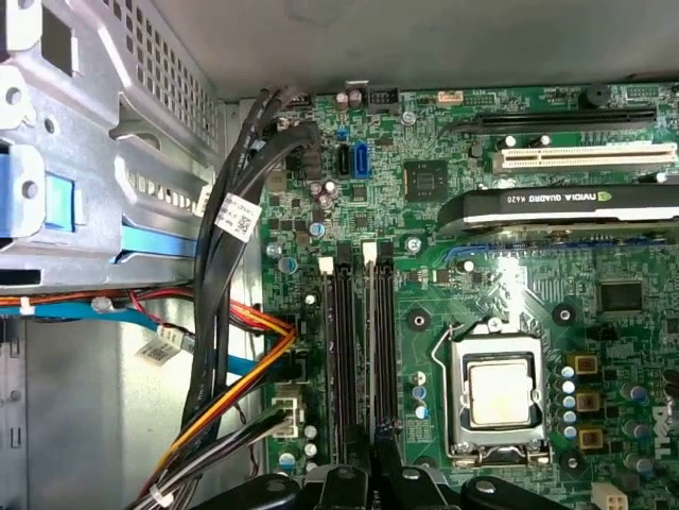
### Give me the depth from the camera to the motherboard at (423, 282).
21.6 centimeters

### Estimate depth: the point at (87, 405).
23.4 centimeters

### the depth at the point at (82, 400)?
23.4 centimeters

